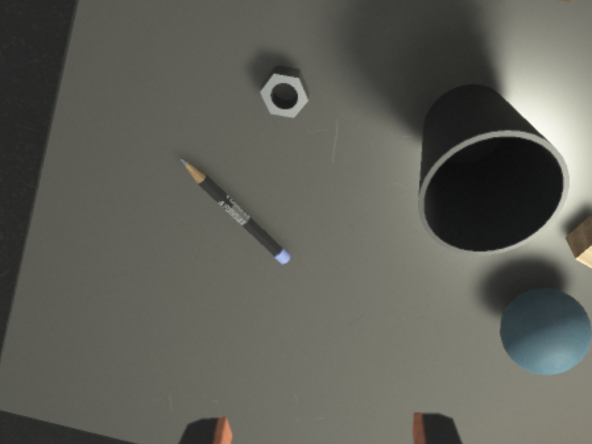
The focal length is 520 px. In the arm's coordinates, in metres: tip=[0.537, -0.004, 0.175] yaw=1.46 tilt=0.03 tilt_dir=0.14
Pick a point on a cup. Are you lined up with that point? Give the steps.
Cup: at (487, 174)
Where the gripper would land: (333, 34)
Offset right in the picture ≈ 0.099 m
Offset up in the picture ≈ -0.087 m
Picture right, in the arm's axes = (cos(yaw), sin(yaw)) = (cos(1.46), sin(1.46)) = (0.111, 0.994)
Picture up, in the arm's axes = (-sin(yaw), cos(yaw)) = (-0.994, 0.111)
Move = offset right × picture right + offset up × picture up = 0.099 × (0.111, 0.994) + (-0.087) × (-0.994, 0.111) = (0.097, 0.089) m
Goal = tip + move = (0.537, -0.004) + (0.097, 0.089) = (0.634, 0.085) m
Length of the move = √(0.097² + 0.089²) = 0.132 m
Lined up (within 0.02 m)? 0.132 ≥ 0.02, so no
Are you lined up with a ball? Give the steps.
Ball: at (546, 331)
Where the gripper would land: (333, 34)
Offset right in the picture ≈ 0.155 m
Offset up in the picture ≈ -0.206 m
Picture right, in the arm's axes = (cos(yaw), sin(yaw)) = (cos(1.46), sin(1.46)) = (0.111, 0.994)
Picture up, in the arm's axes = (-sin(yaw), cos(yaw)) = (-0.994, 0.111)
Move = offset right × picture right + offset up × picture up = 0.155 × (0.111, 0.994) + (-0.206) × (-0.994, 0.111) = (0.222, 0.131) m
Goal = tip + move = (0.537, -0.004) + (0.222, 0.131) = (0.759, 0.127) m
Length of the move = √(0.222² + 0.131²) = 0.258 m
Lined up (within 0.02 m)? 0.258 ≥ 0.02, so no
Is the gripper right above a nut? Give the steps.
Nut: at (278, 103)
Where the gripper would land: (333, 34)
Offset right in the picture ≈ -0.037 m
Offset up in the picture ≈ -0.037 m
Picture right, in the arm's axes = (cos(yaw), sin(yaw)) = (cos(1.46), sin(1.46)) = (0.111, 0.994)
Picture up, in the arm's axes = (-sin(yaw), cos(yaw)) = (-0.994, 0.111)
Move = offset right × picture right + offset up × picture up = -0.037 × (0.111, 0.994) + (-0.037) × (-0.994, 0.111) = (0.033, -0.041) m
Goal = tip + move = (0.537, -0.004) + (0.033, -0.041) = (0.570, -0.045) m
Length of the move = √(0.033² + (-0.041)²) = 0.053 m
Lined up (within 0.02 m)? 0.053 ≥ 0.02, so no
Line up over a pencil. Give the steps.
Pencil: at (237, 214)
Where the gripper would land: (333, 34)
Offset right in the picture ≈ -0.077 m
Offset up in the picture ≈ -0.120 m
Picture right, in the arm's axes = (cos(yaw), sin(yaw)) = (cos(1.46), sin(1.46)) = (0.111, 0.994)
Picture up, in the arm's axes = (-sin(yaw), cos(yaw)) = (-0.994, 0.111)
Move = offset right × picture right + offset up × picture up = -0.077 × (0.111, 0.994) + (-0.120) × (-0.994, 0.111) = (0.111, -0.090) m
Goal = tip + move = (0.537, -0.004) + (0.111, -0.090) = (0.648, -0.094) m
Length of the move = √(0.111² + (-0.090)²) = 0.143 m
Lined up before the move (within 0.02 m)? 0.143 ≥ 0.02, so no
